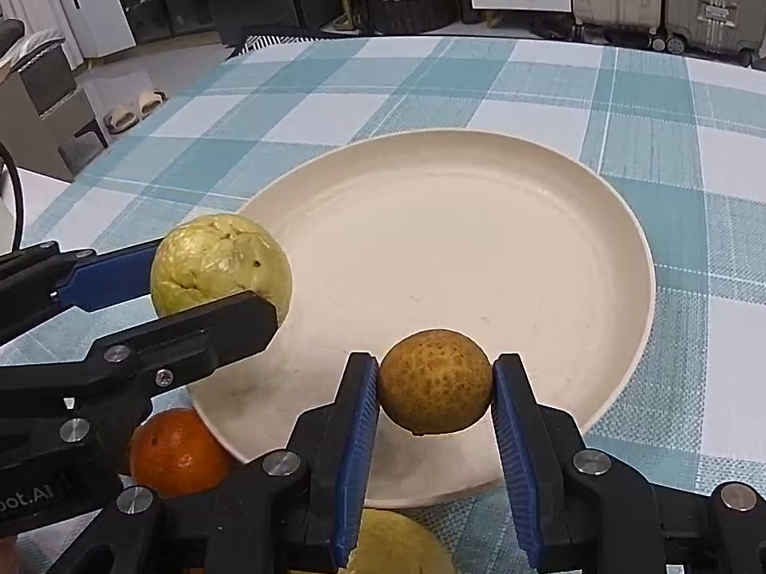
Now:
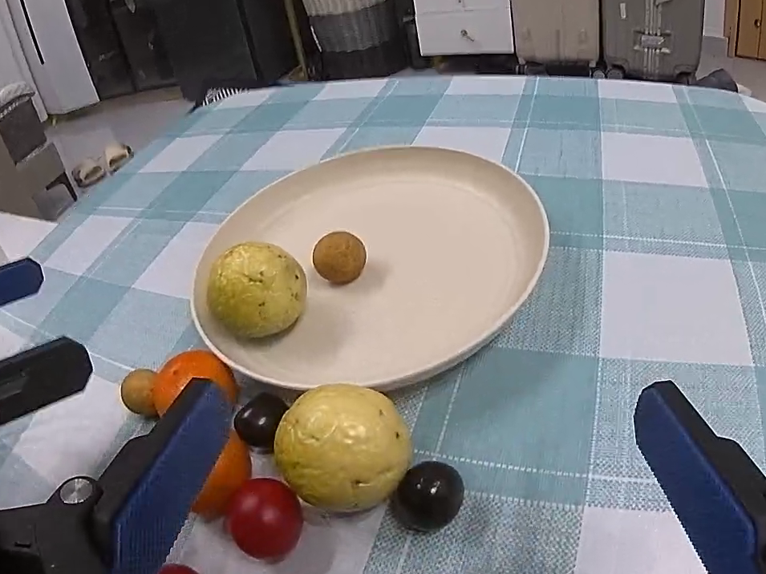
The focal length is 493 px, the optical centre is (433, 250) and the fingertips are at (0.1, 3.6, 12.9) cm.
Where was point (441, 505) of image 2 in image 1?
out of view
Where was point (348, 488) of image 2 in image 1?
out of view
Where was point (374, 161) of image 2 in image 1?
[422, 147]
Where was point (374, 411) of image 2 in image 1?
[409, 571]
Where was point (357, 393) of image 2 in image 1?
[388, 539]
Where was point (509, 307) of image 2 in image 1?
[613, 381]
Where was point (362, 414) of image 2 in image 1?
out of view
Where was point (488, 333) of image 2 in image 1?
[588, 415]
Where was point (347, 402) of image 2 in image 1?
[372, 564]
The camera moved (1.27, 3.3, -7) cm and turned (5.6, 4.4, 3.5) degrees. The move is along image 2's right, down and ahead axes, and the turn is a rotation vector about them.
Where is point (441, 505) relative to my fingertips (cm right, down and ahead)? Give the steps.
Same point in image 1: out of view, so can't triangulate
Estimated depth ~ 15.9 cm
Right of the camera ~ 0.3 cm
Down from the camera ~ 9.1 cm
From the fingertips = (right, down, depth) - fingertips = (0.3, 9.1, 15.9) - (0.1, 3.6, 12.9) = (0.2, 5.5, 3.0) cm
Between the fingers? no
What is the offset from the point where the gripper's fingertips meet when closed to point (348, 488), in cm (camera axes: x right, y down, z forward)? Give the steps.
Same point in image 1: out of view, so can't triangulate
Estimated depth ~ 15.0 cm
Right of the camera ~ -2.9 cm
Down from the camera ~ 8.0 cm
From the fingertips = (right, down, depth) - fingertips = (-2.9, 8.0, 15.0) - (0.1, 3.6, 12.9) = (-3.0, 4.4, 2.1) cm
Between the fingers? no
